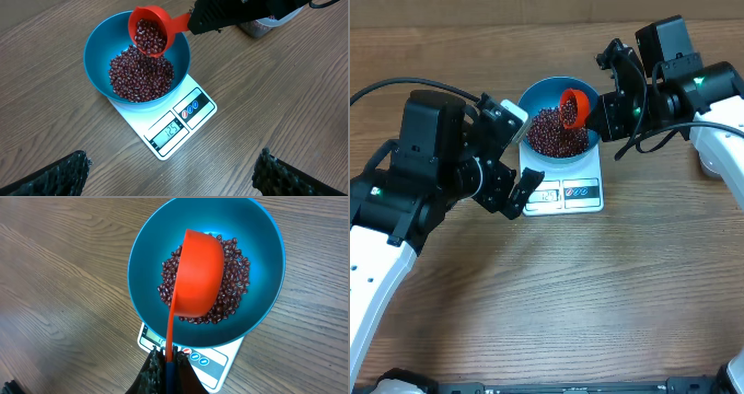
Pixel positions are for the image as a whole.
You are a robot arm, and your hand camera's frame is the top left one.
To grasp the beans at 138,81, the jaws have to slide left.
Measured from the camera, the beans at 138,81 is 30.8 cm away.
